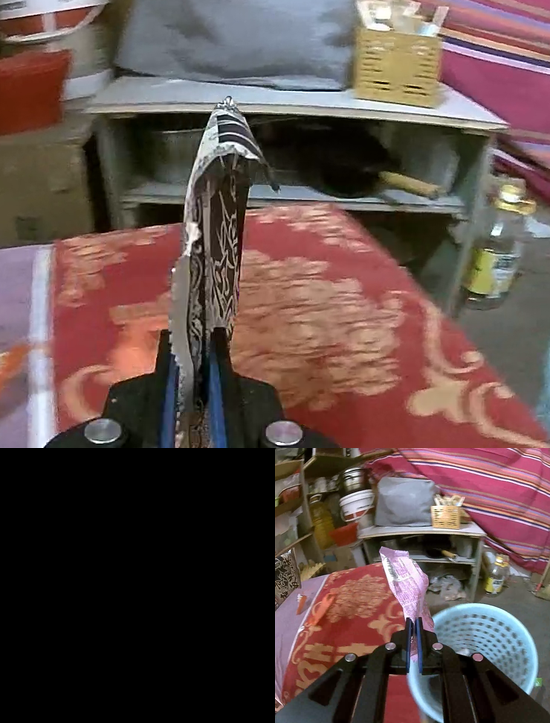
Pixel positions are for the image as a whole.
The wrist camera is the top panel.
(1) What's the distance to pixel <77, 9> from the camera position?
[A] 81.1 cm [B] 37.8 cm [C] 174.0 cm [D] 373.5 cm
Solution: [A] 81.1 cm
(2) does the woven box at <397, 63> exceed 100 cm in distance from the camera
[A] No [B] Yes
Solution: [A] No
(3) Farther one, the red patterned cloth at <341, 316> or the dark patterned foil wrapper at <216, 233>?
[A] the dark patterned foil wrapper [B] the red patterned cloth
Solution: [B] the red patterned cloth
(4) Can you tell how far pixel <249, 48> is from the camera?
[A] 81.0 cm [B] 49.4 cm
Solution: [A] 81.0 cm
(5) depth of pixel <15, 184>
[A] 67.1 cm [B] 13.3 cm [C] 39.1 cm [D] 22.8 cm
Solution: [A] 67.1 cm
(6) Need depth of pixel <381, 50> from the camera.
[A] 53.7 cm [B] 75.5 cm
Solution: [B] 75.5 cm
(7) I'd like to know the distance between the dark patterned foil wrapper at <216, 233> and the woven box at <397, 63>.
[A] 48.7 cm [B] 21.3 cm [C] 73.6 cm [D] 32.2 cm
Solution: [C] 73.6 cm
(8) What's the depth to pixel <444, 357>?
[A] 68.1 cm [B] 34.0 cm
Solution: [B] 34.0 cm
